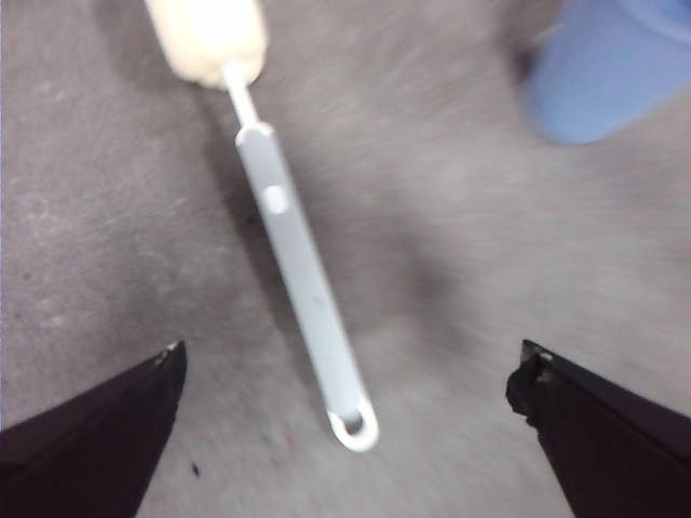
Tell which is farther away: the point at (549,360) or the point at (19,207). Of the point at (549,360) and the point at (19,207), the one with the larger depth is the point at (19,207).
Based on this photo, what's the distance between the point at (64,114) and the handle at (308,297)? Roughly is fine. The real-world distance between the point at (64,114) and the handle at (308,297) is approximately 0.17 meters.
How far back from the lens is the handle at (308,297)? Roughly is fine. The camera sees the handle at (308,297) at a depth of 0.24 meters.
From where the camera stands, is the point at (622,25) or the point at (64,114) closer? Between the point at (622,25) and the point at (64,114), the one more in the foreground is the point at (622,25).
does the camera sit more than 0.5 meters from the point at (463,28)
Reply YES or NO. NO
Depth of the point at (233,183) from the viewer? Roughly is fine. The point at (233,183) has a depth from the camera of 0.27 meters.
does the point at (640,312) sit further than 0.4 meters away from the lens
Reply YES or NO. NO
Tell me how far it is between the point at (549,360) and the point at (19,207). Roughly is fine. distance from the point at (549,360) to the point at (19,207) is roughly 0.26 meters
